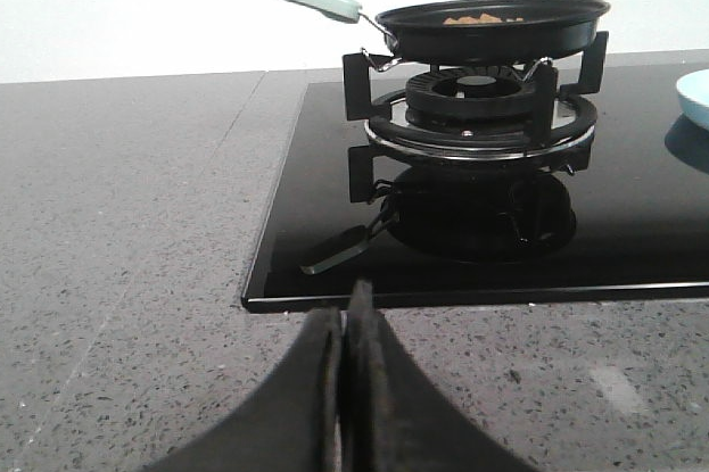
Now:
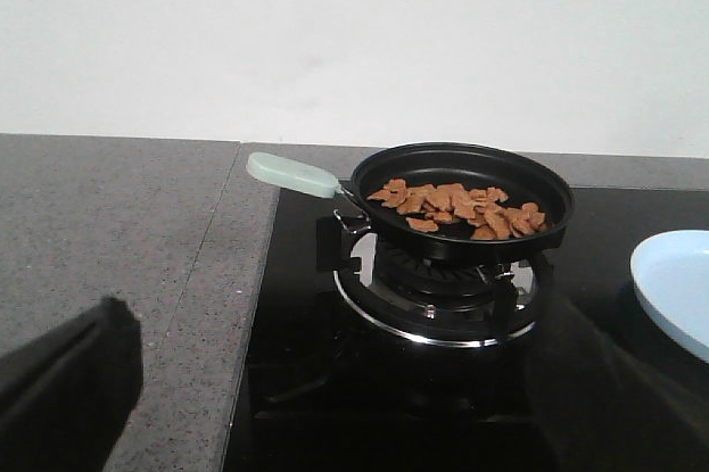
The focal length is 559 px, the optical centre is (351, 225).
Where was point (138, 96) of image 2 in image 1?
[164, 29]
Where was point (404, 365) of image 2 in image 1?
[443, 174]
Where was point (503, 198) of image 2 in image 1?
hidden
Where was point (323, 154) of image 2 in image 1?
hidden
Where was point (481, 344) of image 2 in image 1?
[524, 155]
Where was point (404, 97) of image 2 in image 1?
hidden
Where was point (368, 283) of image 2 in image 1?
[400, 125]
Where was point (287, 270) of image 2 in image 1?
[317, 133]
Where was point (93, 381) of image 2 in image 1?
on the gripper
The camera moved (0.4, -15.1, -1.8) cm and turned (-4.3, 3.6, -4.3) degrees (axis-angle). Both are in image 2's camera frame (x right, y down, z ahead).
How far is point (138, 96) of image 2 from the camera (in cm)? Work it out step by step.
In image 1: (164, 29)
Lens distortion: small
Without the rotation = (164, 29) rotated by (4.3, -3.6, 4.3) degrees = (135, -40)
Parallax in y = -40 - 96 = -136 px
Pixels from centre = -40 - 225 = -265 px
Depth = (focal length * move down - pixels from centre * move ahead) / parallax = (559 * (-15.1) - (-265) * (-1.8)) / (-136) = (-8440.9 - 477) / (-136) = -8917.9 / (-136) = 65.6 cm
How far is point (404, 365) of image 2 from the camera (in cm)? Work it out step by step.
In image 1: (443, 174)
Lens distortion: small
Without the rotation = (443, 174) rotated by (4.3, -3.6, 4.3) degrees = (413, 138)
Parallax in y = 138 - 365 = -227 px
Pixels from centre = 138 - 225 = -87 px
Depth = (focal length * move down - pixels from centre * move ahead) / parallax = (559 * (-15.1) - (-87) * (-1.8)) / (-227) = (-8440.9 - 156.6) / (-227) = -8597.5 / (-227) = 37.9 cm
